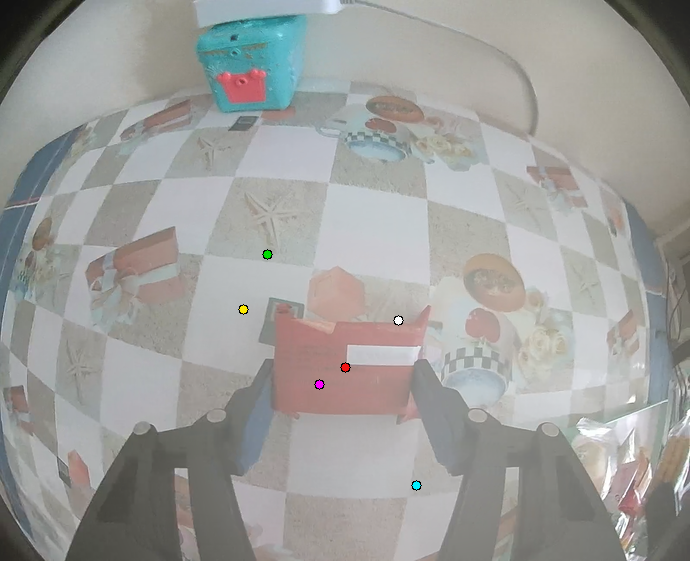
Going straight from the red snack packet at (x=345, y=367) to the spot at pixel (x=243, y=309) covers 6.5 centimetres.
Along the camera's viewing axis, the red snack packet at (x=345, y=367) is 10.6 centimetres out.
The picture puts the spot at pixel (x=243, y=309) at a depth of 13.4 centimetres.
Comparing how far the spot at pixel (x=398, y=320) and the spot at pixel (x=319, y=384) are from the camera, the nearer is the spot at pixel (x=319, y=384).
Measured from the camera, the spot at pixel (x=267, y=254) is 14.4 centimetres away.
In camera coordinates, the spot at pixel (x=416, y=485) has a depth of 11.5 centimetres.
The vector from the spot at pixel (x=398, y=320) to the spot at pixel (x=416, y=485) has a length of 9.5 centimetres.
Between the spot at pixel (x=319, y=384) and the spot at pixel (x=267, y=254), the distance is 7.8 centimetres.
